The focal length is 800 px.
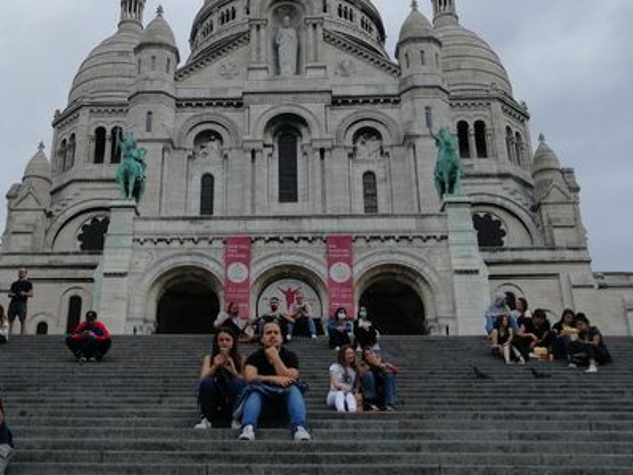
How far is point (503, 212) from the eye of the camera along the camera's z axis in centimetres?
3716

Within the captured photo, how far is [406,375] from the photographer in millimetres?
12857

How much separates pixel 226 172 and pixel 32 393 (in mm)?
20517

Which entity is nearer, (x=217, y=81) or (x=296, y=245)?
(x=296, y=245)

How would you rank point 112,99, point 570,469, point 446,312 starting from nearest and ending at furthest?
point 570,469
point 446,312
point 112,99

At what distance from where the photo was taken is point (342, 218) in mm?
26434

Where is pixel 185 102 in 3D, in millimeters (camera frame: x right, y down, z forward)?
(-5316, -5487, 32066)

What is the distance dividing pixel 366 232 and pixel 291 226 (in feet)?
7.94

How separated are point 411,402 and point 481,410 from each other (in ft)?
3.34

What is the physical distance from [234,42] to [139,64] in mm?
4431

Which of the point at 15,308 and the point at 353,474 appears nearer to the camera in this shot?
the point at 353,474

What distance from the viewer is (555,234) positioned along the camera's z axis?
35.7 m

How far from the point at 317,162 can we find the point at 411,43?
7.01 m

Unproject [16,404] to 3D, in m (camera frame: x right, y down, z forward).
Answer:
(-3.94, 2.20, 10.44)

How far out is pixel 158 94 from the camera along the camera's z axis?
103 ft

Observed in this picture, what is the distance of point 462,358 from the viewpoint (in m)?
15.2

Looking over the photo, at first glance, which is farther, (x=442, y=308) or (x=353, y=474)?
(x=442, y=308)

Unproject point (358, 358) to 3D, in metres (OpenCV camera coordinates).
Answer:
(0.52, 1.53, 10.43)

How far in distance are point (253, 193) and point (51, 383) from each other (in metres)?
18.8

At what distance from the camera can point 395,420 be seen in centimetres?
901

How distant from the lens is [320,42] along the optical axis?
34.3 meters

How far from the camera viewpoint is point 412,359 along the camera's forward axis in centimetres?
1488

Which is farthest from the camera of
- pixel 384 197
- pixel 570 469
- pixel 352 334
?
pixel 384 197
